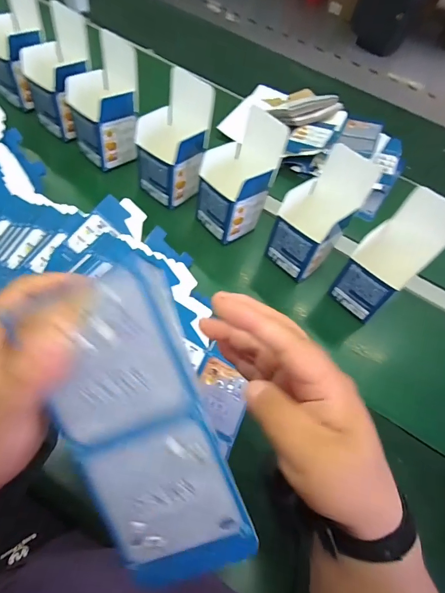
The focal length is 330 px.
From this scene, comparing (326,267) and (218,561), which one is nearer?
(218,561)

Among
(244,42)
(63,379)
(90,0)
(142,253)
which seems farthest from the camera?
(90,0)

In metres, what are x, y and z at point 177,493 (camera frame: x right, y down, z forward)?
(-0.026, 0.115, 0.185)

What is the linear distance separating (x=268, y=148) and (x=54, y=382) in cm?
46.7

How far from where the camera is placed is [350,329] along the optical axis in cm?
56.1

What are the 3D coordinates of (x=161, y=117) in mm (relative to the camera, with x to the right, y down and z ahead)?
(-102, -297, 579)

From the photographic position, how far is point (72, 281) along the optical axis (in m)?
0.18

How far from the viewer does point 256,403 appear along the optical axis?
211 mm

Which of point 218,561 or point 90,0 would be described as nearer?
point 218,561

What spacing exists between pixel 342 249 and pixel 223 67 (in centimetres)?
56.8

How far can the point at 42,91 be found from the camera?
24.50 inches

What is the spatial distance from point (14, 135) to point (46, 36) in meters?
0.22

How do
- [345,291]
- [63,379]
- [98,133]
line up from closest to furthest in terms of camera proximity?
[63,379], [345,291], [98,133]

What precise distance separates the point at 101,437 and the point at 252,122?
51.3 centimetres

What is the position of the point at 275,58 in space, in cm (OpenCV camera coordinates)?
(13.1, -58.7, 88.0)

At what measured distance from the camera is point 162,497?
18.6cm

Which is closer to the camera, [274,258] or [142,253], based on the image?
[142,253]

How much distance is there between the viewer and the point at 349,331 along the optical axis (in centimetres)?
56.1

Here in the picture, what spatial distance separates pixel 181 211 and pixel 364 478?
0.53 meters

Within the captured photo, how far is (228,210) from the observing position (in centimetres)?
54.0

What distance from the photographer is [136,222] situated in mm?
511

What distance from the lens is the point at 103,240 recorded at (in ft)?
1.50

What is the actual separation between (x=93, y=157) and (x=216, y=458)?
627 millimetres
